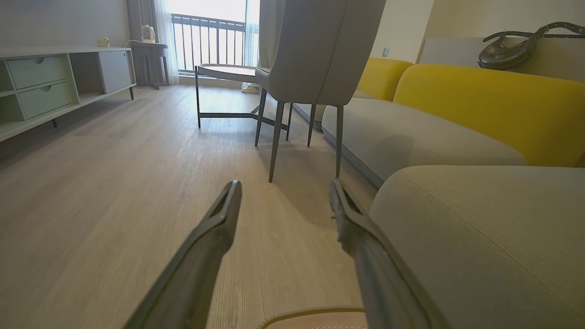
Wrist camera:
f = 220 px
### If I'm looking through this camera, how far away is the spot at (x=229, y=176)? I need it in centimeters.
116.2 cm

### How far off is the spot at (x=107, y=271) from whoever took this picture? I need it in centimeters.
62.3 cm

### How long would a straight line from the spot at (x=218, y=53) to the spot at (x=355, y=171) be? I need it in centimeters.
320.7 cm

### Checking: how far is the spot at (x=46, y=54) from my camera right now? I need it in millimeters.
1175 mm

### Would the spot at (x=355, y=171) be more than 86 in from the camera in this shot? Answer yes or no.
no

